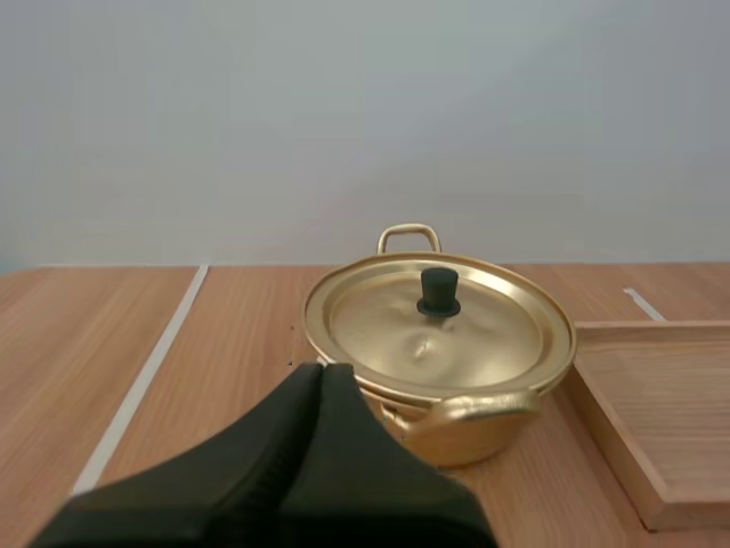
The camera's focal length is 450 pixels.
**Give the depth of the point at (650, 525) relative to the camera. Answer in inches.**
9.3 in.

**How much further from the lens than the point at (496, 521) is the point at (443, 227)? Answer in inches.**
9.4 in.

**Depth comparison between the point at (76, 482) and the point at (69, 34): which is farther?**
The point at (69, 34).

**Length of the straight line joining the point at (496, 521) and the point at (443, 227)? Answer in inches.**
11.9 in.

**Depth estimate for the point at (333, 115), please. Answer in inches.**
16.4 in.

**camera to the point at (38, 324) distance pls
Answer in inches.**
15.2 in.

**If you stretched a string from the point at (76, 482) straight to the point at (333, 115), how long would it be? Answer in inches.**
13.5 in.

